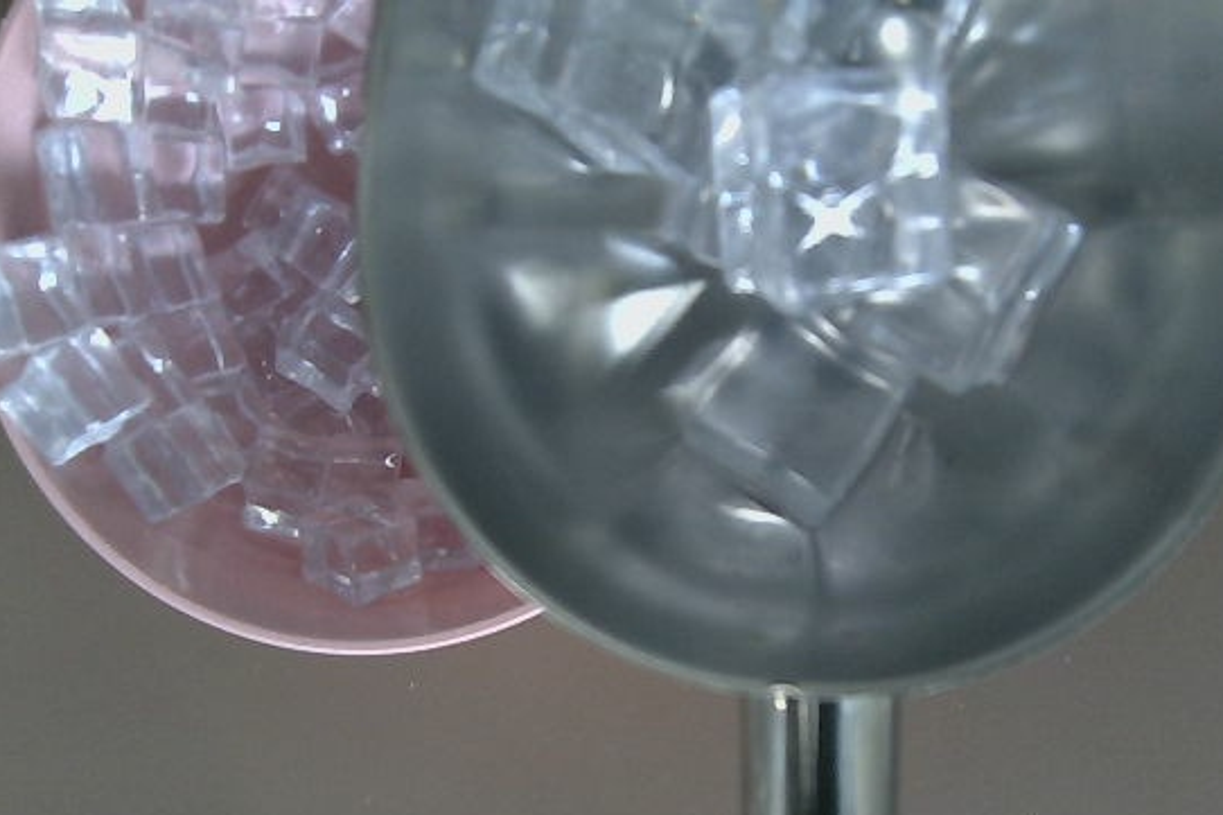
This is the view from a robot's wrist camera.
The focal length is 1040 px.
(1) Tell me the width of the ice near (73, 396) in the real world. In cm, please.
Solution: around 2.8 centimetres
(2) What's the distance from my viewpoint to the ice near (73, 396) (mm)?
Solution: around 236 millimetres
